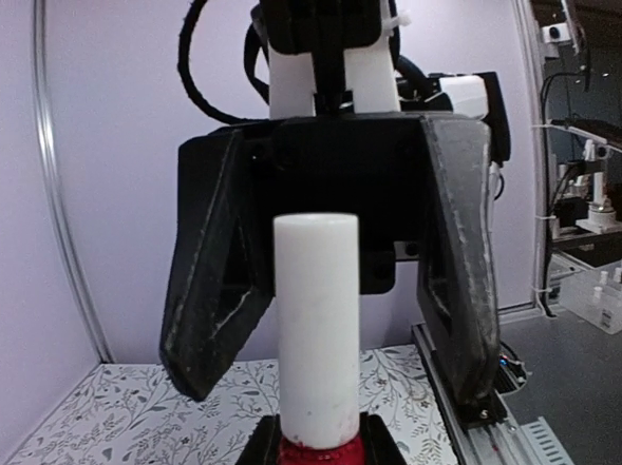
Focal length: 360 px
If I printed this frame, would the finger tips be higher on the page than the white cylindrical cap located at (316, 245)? no
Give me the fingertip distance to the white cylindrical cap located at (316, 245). approximately 2.5 in
